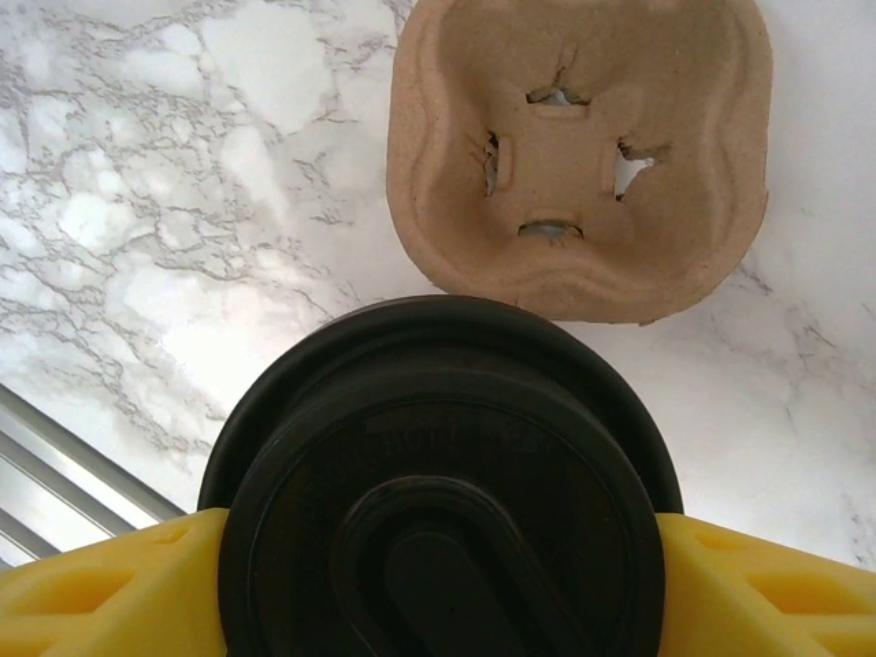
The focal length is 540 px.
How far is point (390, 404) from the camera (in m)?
0.079
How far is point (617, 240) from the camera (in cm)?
18.8
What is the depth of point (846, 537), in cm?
20.6
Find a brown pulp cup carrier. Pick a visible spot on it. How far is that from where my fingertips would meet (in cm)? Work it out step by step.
Where the fingertips would meet: at (441, 540), depth ≈ 9.3 cm
Brown pulp cup carrier: at (524, 99), depth ≈ 19.0 cm
Ahead = object depth - fingertip depth = 19.0 - 9.3 = 9.7 cm
Right of the fingertips ≈ 3.0 cm
Down from the fingertips ≈ -11.9 cm
Distance = √(ahead² + right² + down²) = √(9.7² + 3.0² + (-11.9)²) = 15.6 cm
